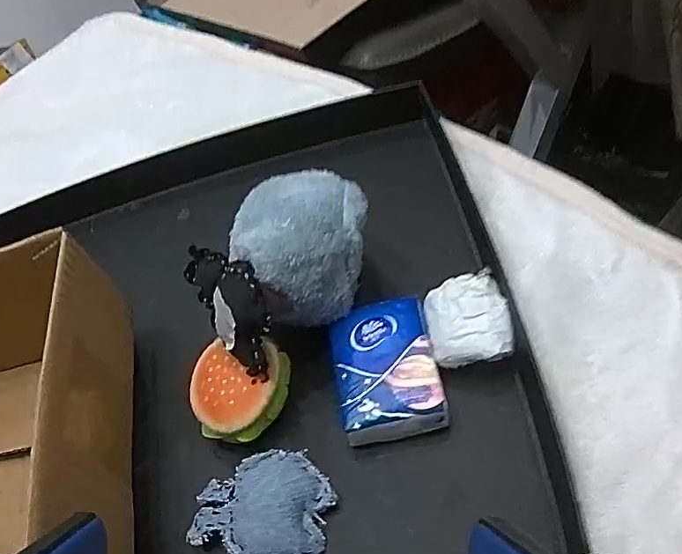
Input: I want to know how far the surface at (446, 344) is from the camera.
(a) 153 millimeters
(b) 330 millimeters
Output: b
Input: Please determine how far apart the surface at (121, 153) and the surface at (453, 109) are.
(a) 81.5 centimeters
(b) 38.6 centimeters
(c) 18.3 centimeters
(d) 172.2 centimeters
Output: b
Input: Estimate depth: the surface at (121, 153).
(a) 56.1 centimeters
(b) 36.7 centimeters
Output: a
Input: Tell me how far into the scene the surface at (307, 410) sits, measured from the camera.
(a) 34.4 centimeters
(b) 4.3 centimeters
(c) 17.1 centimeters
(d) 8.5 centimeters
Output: a
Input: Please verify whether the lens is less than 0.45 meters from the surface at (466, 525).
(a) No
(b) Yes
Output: b
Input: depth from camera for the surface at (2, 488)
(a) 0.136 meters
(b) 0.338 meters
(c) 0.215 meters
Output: b
